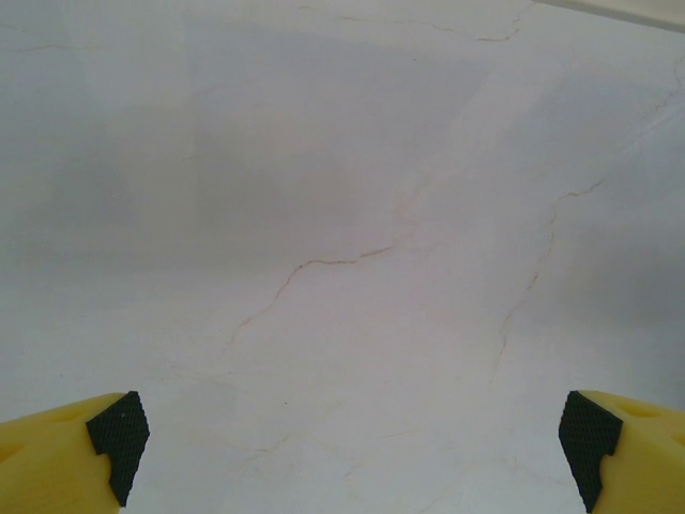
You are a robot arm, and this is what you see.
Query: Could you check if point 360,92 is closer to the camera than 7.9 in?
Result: No
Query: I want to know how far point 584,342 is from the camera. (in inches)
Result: 12.8 in
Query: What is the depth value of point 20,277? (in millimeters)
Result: 229 mm
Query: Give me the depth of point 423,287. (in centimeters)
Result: 29.9 cm
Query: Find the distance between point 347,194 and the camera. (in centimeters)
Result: 30.5 cm
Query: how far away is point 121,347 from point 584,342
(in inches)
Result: 12.8 in
